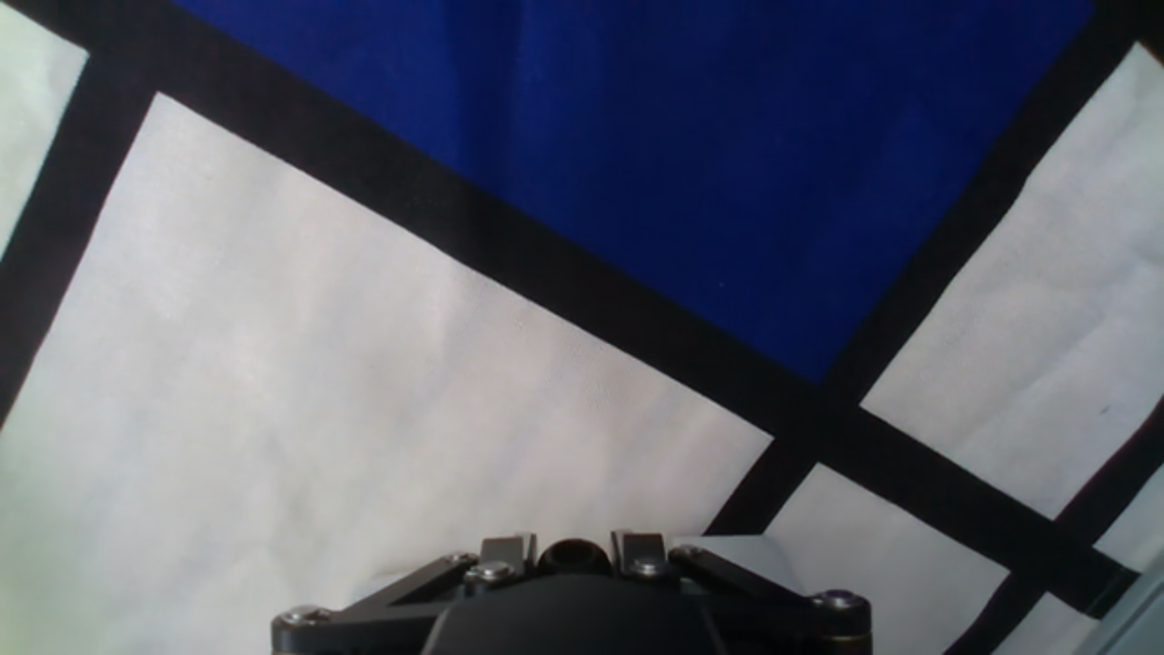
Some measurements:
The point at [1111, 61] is 0 cm above the tabletop.
